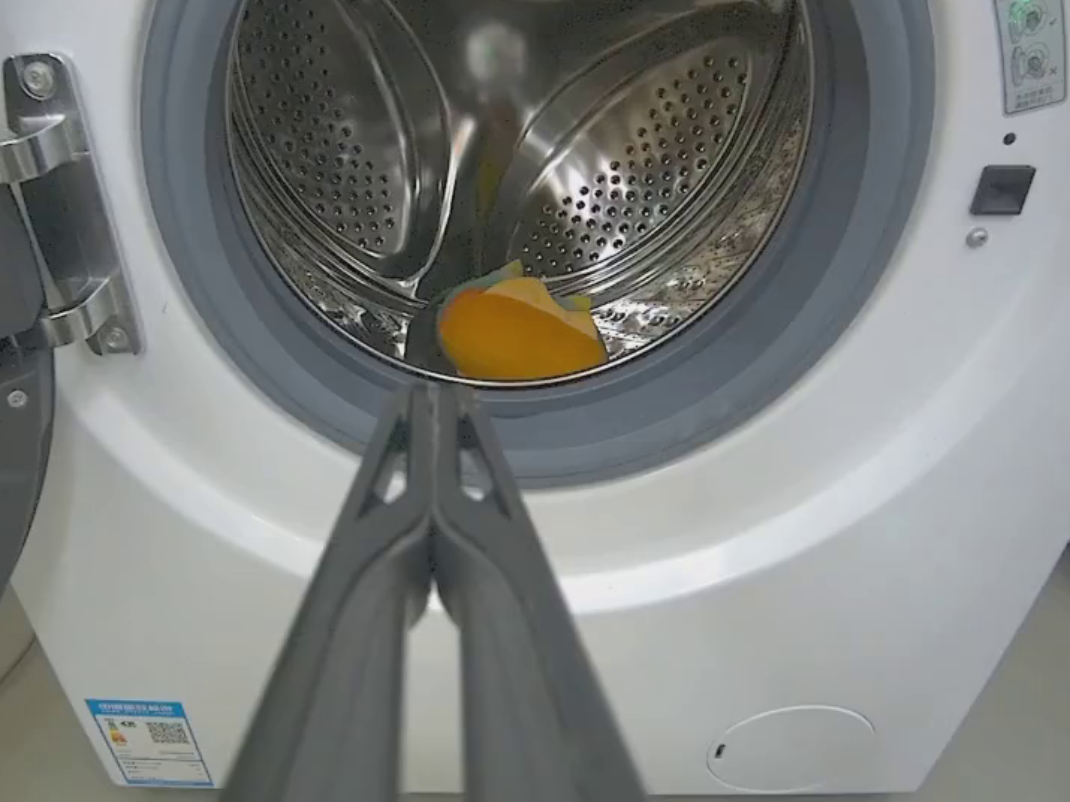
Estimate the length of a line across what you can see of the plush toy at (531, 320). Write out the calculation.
Actual size ≈ 12.7 cm
Endpoints: (440, 348), (588, 304)
Size in pixels = sqrt((588 - 440)^2 + (348 - 304)^2) = 154 px
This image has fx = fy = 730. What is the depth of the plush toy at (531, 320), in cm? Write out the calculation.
Distance from the camera = focal length * actual size / size in pixels = 730 * 12.7 / 154 = 60.2 cm
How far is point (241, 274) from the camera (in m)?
0.36
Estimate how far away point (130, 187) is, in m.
0.33
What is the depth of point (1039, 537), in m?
0.39
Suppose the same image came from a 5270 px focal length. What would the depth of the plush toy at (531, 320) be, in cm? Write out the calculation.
Distance from the camera = focal length * actual size / size in pixels = 5270 * 12.7 / 154 = 434.6 cm
